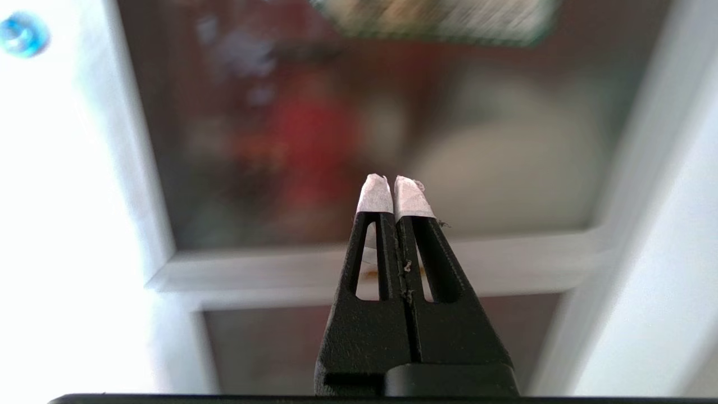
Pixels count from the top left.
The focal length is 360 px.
Input: The silver rail at [509, 266] to the fire hydrant cabinet at [133, 185], how far? No need to be exact.
Output: 19 inches
Input: Order the green-bordered sticker at [443, 19] and the silver rail at [509, 266] by distance to the camera: which is closest?
Output: the green-bordered sticker
Input: From where the camera is, is pixel [445, 77] the more distant one compared to pixel [675, 219]? (yes/no)
Output: no
Input: What's the depth to pixel [459, 66]? No need to be exact.
Output: 15 inches
Input: Would the fire hydrant cabinet at [133, 185] be more than 10 inches from the camera in this shot? (yes/no)
Output: yes
Input: Please identify which of pixel [384, 50] and pixel [43, 119] is nearest the camera.
Output: pixel [384, 50]
Input: Estimate the distance between the camera and pixel [217, 140]. No need to be exact.
Output: 15 inches
